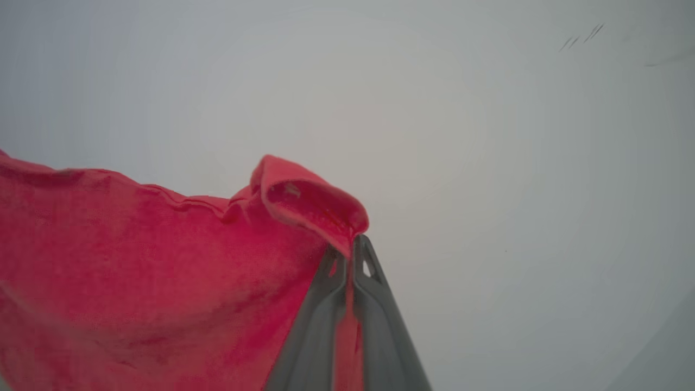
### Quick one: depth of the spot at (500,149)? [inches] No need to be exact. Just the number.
14

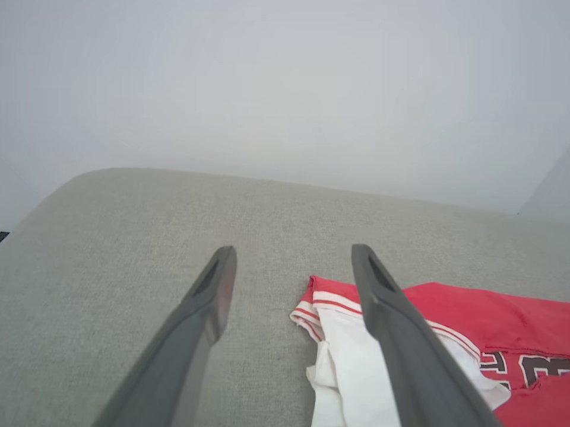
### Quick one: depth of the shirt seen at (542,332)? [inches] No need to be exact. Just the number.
11

